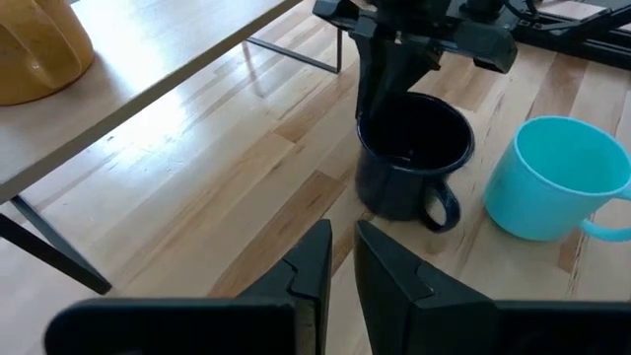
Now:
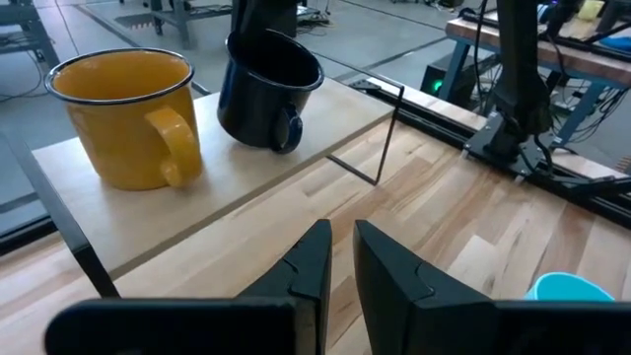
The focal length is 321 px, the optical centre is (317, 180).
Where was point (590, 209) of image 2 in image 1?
[582, 56]
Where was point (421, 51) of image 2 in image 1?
out of view
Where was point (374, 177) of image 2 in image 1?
[335, 65]
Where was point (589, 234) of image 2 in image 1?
[580, 83]
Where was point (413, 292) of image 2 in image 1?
on the gripper
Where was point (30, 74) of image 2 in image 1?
out of view
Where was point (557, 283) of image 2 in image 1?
[541, 129]
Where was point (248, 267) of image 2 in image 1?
[204, 182]
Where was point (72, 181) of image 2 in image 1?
out of view
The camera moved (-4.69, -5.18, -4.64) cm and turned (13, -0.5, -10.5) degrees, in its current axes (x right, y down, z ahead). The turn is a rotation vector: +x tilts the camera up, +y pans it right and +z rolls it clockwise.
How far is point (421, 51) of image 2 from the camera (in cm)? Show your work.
Same point in image 1: out of view, so can't triangulate
Depth by eye ≈ 382.9 cm
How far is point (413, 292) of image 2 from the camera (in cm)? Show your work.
Same point in image 1: it moves with the camera, so can't triangulate
Depth by eye ≈ 6.1 cm
